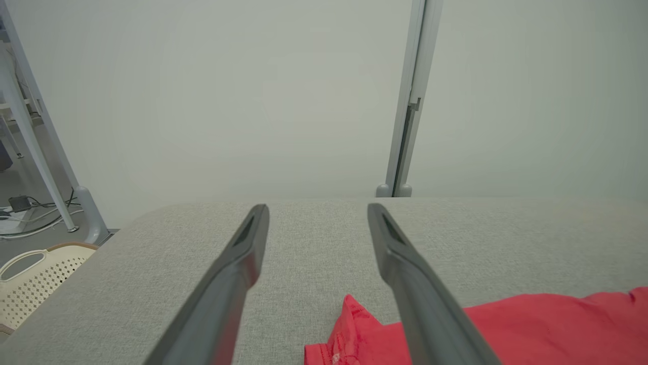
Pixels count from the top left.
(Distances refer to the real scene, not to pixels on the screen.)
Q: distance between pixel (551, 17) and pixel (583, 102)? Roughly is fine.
28 cm

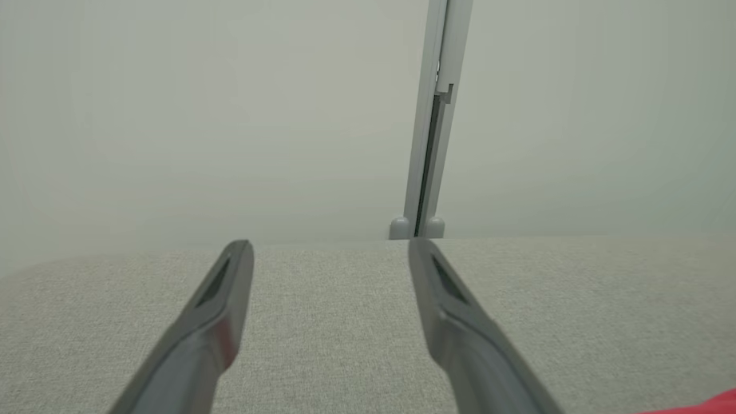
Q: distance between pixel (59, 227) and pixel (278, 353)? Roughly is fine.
66 cm

